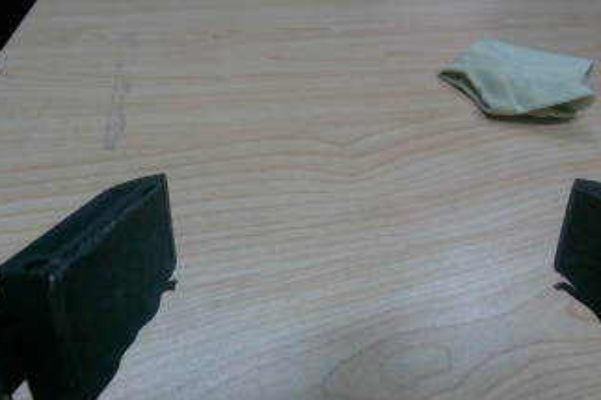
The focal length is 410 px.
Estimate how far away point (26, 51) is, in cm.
28.2
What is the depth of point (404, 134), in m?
0.23
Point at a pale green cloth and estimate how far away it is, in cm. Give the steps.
Location: (518, 80)
Endpoints: (444, 69), (594, 94)
Size in the image = √((594 − 444)² + (94 − 69)²) = 152 px
Physical size ≈ 9.2 cm
Depth = focal length × physical size / size in the image = 410 × 9.2 / 152 = 24.8 cm
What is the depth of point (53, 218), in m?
0.17
